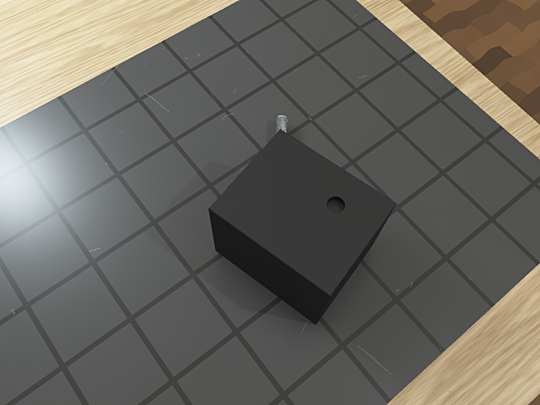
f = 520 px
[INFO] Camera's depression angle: 64 degrees
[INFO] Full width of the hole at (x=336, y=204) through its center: 1.2 cm
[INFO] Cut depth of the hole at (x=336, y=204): 0.5 cm
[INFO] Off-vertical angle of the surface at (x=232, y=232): 0 degrees
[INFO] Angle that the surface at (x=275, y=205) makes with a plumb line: 90 degrees
